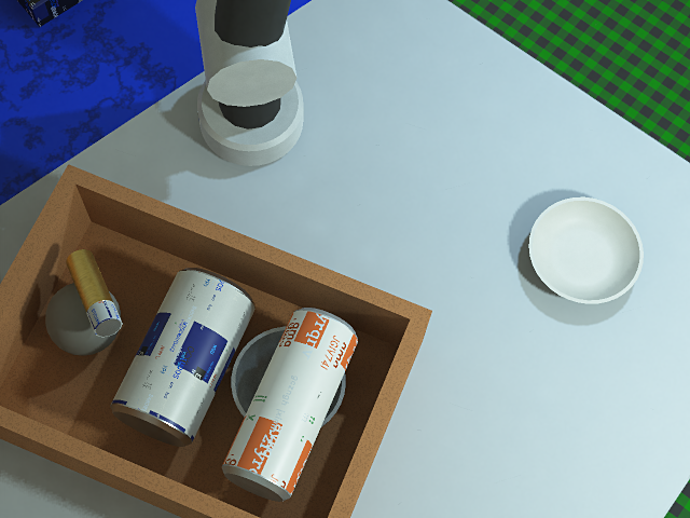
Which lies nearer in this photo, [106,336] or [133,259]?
[106,336]

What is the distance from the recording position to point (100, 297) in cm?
84.8

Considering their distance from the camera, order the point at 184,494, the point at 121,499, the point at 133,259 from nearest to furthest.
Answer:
the point at 184,494
the point at 121,499
the point at 133,259

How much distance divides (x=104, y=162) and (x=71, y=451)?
27.2 cm

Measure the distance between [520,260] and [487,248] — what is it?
2.8 centimetres

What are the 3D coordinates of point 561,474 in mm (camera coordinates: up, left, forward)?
(-165, -166, 894)

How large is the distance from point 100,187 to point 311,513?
11.54 inches

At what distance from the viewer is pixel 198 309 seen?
86.0cm

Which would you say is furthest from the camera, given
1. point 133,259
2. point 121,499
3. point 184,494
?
point 133,259

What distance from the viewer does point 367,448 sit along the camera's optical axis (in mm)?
820

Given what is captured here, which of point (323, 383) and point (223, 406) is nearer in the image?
point (323, 383)

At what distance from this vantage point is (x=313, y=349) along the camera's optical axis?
834 mm

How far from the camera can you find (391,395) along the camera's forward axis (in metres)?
0.835

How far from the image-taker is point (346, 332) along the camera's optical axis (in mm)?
847

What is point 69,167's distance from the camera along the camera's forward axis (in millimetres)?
892

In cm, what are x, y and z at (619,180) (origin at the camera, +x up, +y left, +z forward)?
(6.6, -23.3, 98.9)

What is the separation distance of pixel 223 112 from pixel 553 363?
33.4 cm

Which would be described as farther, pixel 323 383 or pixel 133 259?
pixel 133 259

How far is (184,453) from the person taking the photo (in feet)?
2.908

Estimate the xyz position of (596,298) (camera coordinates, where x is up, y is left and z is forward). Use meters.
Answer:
(-0.032, -0.202, 0.932)

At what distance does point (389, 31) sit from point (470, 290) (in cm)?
25.2

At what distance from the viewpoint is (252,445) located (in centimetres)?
80.6

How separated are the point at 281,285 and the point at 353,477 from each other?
6.69 inches
